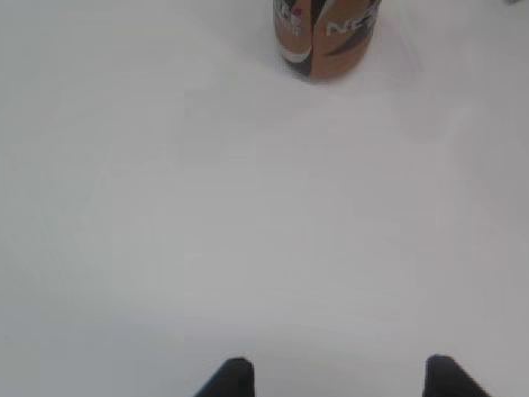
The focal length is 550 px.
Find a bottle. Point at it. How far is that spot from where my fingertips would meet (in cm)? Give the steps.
Where the fingertips would meet: pixel (339, 396), depth ≈ 12.0 cm
Bottle: pixel (324, 36), depth ≈ 28.7 cm
Ahead = object depth − fingertip depth = 28.7 − 12.0 = 16.7 cm
Right of the fingertips ≈ -0.5 cm
Down from the fingertips ≈ -14.3 cm
Total distance = √(ahead² + right² + down²) = √(16.7² + (-0.5)² + (-14.3)²) = 22.0 cm
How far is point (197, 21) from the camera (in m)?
0.340
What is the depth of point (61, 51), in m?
0.332
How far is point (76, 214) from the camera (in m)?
0.318
